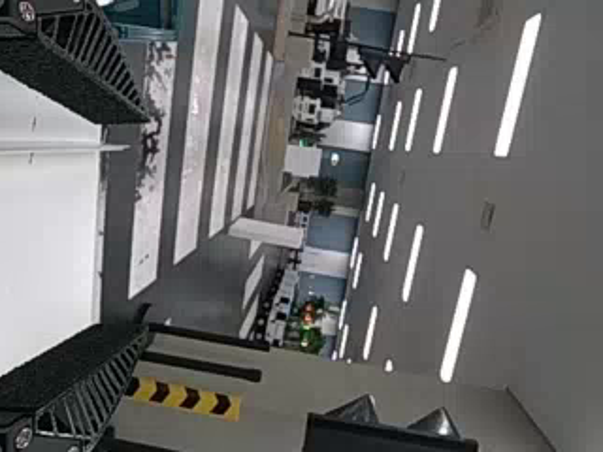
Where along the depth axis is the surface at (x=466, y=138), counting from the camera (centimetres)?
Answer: Around 502.7 centimetres.
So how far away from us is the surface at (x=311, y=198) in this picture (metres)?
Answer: It's about 13.960 metres away.
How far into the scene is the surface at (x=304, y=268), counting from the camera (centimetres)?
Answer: Depth: 1426.8 centimetres.
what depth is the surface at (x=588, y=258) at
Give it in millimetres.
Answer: That's 2442 millimetres.
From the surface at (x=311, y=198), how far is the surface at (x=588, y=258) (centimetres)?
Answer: Approximately 1165.3 centimetres.
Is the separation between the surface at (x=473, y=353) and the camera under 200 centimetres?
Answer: No
